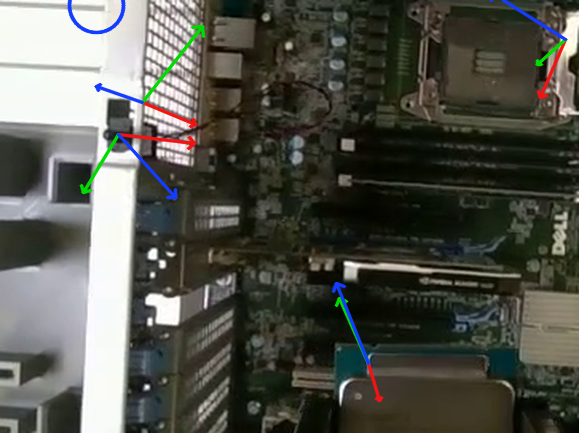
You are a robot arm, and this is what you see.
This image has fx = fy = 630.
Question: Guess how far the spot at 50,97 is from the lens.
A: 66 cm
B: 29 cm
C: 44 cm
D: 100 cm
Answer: C

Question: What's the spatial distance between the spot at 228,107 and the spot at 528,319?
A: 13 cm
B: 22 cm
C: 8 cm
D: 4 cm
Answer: B

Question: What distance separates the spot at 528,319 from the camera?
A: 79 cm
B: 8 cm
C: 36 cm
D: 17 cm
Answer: C

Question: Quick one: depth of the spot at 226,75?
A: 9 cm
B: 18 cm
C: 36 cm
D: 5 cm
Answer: C

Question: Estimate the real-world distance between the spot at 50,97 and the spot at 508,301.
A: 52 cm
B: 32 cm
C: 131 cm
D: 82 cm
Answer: B

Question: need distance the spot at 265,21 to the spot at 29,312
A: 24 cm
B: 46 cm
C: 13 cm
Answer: A

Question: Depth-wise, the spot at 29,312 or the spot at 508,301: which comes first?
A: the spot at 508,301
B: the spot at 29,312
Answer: A

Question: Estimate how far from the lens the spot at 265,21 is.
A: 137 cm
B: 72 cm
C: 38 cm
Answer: C

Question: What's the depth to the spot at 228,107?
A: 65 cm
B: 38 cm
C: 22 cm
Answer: B

